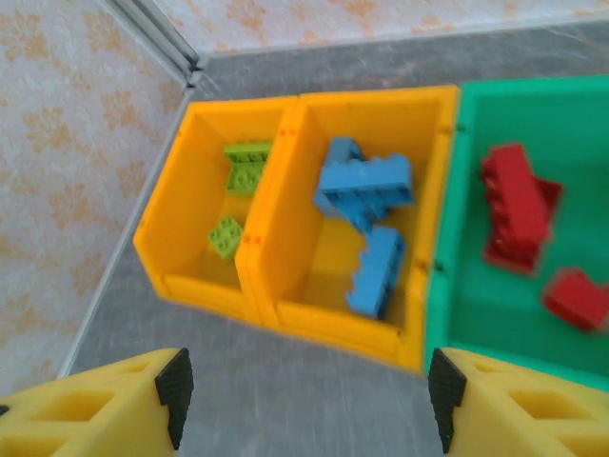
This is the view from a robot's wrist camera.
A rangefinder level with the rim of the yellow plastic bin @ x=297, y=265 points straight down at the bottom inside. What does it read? 8 cm
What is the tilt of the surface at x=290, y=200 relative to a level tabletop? 89 degrees
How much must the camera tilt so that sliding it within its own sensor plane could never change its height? 33 degrees
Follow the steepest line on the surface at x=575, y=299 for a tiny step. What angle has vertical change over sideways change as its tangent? 1 degree
